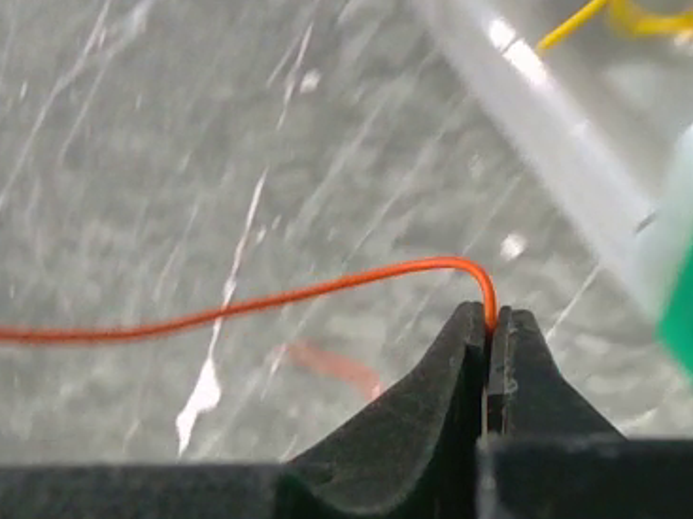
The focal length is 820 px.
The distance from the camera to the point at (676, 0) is 8.5 inches.
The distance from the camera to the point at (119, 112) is 15.7 inches.
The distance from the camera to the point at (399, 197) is 11.0 inches.
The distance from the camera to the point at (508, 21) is 8.1 inches.
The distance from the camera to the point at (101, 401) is 15.1 inches.
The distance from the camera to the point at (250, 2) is 13.6 inches.
